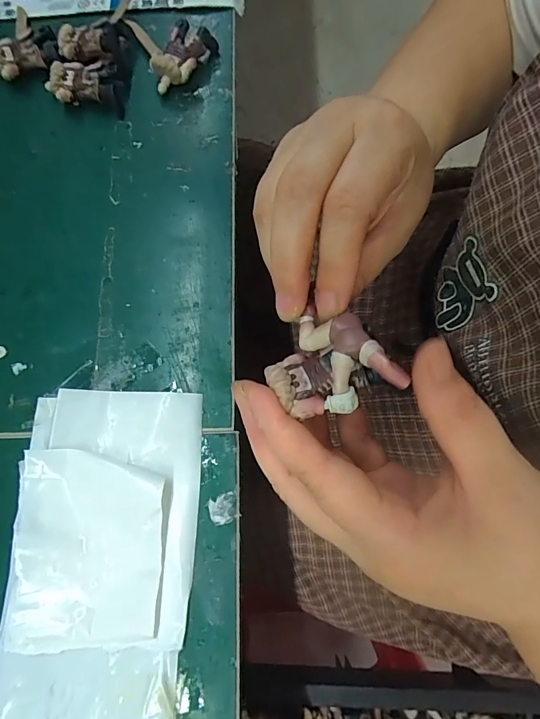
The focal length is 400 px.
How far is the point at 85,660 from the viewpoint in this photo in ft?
0.692

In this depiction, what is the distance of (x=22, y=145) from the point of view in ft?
1.003

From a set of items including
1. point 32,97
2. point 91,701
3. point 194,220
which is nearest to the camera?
point 91,701

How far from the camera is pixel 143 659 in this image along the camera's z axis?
0.693 feet

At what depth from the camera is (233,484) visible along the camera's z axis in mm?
238

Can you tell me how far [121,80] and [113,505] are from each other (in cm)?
31.9

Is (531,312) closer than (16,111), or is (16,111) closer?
(531,312)

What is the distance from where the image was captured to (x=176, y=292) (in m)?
0.272

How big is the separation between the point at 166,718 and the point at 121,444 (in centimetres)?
14.1

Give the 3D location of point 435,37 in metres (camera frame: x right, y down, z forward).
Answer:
(0.109, -0.213, 0.267)

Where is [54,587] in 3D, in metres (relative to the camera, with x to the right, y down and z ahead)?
(-0.117, 0.123, 0.216)

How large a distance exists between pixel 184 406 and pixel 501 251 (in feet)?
0.652

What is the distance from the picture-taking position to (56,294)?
274mm

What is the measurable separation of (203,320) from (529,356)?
0.188 meters

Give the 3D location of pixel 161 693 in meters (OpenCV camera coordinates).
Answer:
(-0.056, 0.172, 0.207)

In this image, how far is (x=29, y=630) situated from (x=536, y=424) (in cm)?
27.9

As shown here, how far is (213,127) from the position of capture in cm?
30.7

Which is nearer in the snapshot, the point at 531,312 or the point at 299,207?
the point at 299,207

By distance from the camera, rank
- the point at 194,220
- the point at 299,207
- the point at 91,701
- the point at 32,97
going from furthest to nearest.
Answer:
the point at 32,97 > the point at 194,220 > the point at 91,701 > the point at 299,207

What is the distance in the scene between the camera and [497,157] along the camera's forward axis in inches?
8.97

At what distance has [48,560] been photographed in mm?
219

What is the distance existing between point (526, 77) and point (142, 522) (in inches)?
12.62

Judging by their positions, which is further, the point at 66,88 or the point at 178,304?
the point at 66,88
